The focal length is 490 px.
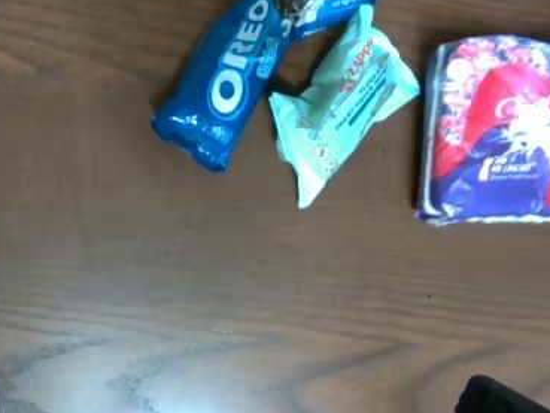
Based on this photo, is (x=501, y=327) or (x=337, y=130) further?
(x=501, y=327)

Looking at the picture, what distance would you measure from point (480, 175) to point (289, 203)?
126 millimetres

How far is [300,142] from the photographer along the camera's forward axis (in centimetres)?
32.5

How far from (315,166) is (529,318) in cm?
21.9

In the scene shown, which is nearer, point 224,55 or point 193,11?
point 224,55

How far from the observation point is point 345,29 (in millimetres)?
372

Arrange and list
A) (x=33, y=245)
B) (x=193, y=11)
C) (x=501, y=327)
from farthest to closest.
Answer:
(x=501, y=327) > (x=193, y=11) > (x=33, y=245)

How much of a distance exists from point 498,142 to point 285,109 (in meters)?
0.139

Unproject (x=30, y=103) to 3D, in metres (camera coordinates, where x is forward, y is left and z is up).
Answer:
(0.318, 0.167, 0.071)

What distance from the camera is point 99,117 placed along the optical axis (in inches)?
12.94

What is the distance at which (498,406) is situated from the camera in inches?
3.34

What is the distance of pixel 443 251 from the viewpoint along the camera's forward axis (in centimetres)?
38.5

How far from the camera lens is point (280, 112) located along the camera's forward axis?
0.327 m

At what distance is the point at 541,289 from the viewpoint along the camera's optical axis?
1.322ft

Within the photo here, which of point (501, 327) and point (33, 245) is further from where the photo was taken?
point (501, 327)

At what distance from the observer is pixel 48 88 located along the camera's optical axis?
1.054ft

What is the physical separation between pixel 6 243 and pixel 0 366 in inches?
3.27

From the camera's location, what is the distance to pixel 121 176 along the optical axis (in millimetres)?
330

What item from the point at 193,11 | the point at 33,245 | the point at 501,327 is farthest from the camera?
the point at 501,327

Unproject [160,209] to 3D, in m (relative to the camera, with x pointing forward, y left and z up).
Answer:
(0.336, 0.082, -0.002)

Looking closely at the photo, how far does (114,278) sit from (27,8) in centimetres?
19.4

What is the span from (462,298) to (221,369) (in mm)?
194

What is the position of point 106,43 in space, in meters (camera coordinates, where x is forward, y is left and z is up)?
(0.332, 0.118, 0.113)
